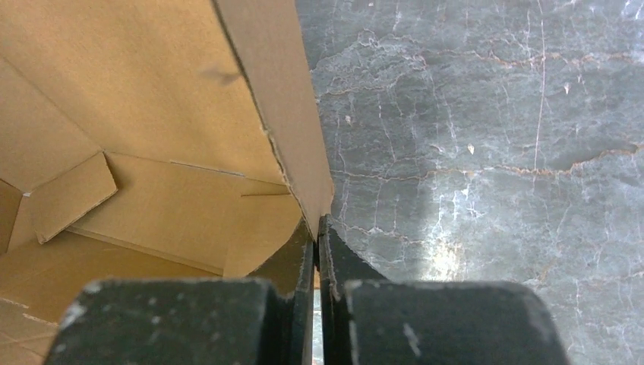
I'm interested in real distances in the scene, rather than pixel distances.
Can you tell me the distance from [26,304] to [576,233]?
0.937 ft

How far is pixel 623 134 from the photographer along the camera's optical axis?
16.6 centimetres

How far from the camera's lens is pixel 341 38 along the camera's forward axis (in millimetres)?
209

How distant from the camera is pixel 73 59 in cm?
16.3

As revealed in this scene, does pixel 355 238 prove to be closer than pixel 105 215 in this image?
Yes

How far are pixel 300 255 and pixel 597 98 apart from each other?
18.1cm

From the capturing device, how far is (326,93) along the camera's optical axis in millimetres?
208

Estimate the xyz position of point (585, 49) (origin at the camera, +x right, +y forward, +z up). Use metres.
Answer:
(0.142, 0.173, 0.071)

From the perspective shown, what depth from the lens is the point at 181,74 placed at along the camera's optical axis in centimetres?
15.2

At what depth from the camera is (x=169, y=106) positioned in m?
0.174

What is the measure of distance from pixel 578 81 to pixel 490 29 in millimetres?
54

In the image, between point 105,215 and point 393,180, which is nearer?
point 393,180

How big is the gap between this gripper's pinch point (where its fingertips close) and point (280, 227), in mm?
42

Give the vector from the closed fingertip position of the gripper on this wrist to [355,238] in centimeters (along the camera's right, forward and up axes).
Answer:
(2.2, 4.8, -1.6)

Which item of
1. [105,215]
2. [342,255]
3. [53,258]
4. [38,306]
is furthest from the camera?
[105,215]

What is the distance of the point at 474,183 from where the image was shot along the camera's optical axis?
182 millimetres

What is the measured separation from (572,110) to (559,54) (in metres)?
0.032

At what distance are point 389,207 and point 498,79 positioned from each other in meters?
0.094

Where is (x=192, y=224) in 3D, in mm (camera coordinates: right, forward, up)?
(-79, 204, -25)

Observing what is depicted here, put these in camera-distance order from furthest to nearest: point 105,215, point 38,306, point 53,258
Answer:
point 105,215
point 53,258
point 38,306

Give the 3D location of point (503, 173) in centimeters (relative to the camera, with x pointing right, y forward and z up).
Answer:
(10.0, 17.9, 0.5)

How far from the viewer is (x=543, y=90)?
177 millimetres

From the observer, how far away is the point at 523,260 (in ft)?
0.569

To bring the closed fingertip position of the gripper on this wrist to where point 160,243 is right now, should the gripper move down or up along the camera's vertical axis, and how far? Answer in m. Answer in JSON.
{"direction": "down", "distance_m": 0.021}

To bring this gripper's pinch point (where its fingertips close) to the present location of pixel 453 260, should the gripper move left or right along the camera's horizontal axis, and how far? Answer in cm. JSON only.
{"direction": "right", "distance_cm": 7.6}

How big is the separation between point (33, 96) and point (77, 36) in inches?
2.96

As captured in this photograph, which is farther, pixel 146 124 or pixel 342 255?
pixel 146 124
